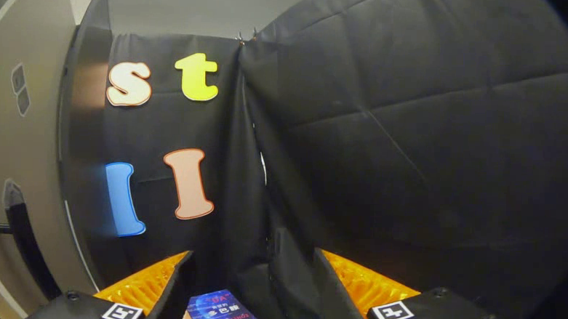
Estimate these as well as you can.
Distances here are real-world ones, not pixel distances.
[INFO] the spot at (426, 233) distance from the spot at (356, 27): 64.9 centimetres
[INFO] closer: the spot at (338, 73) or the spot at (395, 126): the spot at (395, 126)
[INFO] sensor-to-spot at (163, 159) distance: 78.7 centimetres
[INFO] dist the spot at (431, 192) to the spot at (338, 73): 44.3 centimetres
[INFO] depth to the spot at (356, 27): 56.0 centimetres
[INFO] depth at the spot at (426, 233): 46.3 centimetres
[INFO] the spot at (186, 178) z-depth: 83.6 centimetres
